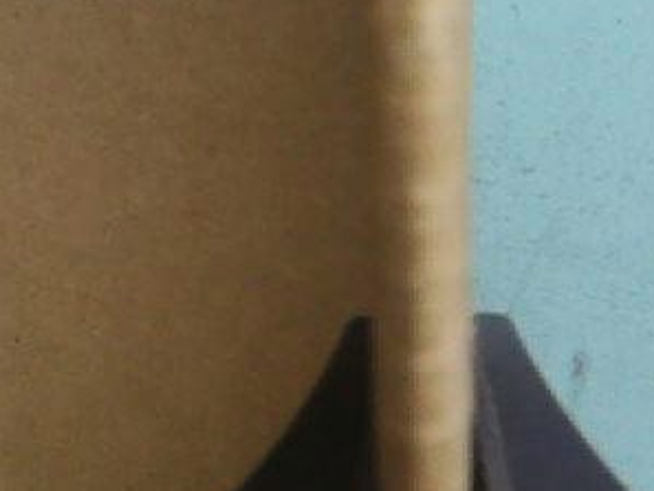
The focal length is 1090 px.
* **point [186, 122] distance from viewpoint:** 6.3 inches.
* **point [584, 340] camera range:** 16.2 inches.
* **point [139, 18] depth (from camera):** 6.1 inches.
* **point [210, 51] depth (from camera):** 6.2 inches.
* **point [589, 49] → point [186, 122] length:** 12.0 inches.
* **camera-to-point [589, 49] distance:** 17.0 inches.
* **distance camera to point [166, 406]:** 6.9 inches.
* **point [230, 428] range from camera:** 6.9 inches.
